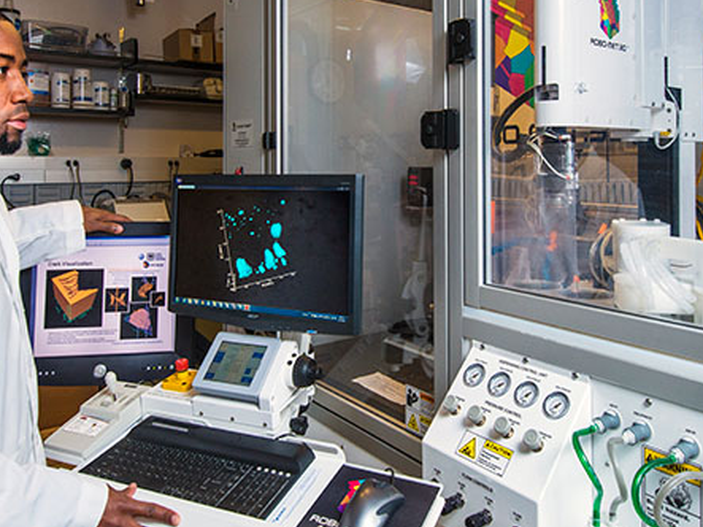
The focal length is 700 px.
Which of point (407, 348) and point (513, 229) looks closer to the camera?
point (513, 229)

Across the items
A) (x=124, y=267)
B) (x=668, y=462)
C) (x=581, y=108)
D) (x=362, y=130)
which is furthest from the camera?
(x=362, y=130)

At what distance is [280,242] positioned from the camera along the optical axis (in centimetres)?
142

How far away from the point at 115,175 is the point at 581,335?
3.64 metres

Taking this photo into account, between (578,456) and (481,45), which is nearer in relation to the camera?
(578,456)

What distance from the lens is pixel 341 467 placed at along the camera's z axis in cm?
126

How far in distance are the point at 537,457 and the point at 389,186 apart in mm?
1011

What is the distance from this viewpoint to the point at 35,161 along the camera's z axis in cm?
399

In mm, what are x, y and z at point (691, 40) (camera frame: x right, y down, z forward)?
(638, -419, 1279)

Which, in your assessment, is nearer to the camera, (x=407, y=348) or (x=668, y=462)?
(x=668, y=462)

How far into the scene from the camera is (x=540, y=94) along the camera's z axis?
129 centimetres

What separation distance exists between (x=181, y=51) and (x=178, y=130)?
595mm

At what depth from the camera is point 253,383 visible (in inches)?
54.0

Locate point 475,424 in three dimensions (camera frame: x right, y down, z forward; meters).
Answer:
(0.22, 0.28, 1.22)

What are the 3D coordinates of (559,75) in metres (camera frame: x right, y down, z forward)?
(0.38, -0.34, 1.25)

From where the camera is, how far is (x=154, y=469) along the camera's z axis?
1.25m

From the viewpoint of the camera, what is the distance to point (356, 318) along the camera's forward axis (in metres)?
1.34

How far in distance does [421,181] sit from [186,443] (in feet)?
2.95

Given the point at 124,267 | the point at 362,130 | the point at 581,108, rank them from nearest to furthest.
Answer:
the point at 581,108 → the point at 124,267 → the point at 362,130

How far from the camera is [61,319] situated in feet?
5.38

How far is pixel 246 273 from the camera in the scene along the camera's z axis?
1.46m

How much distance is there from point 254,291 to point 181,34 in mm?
3238

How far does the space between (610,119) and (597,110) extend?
4cm
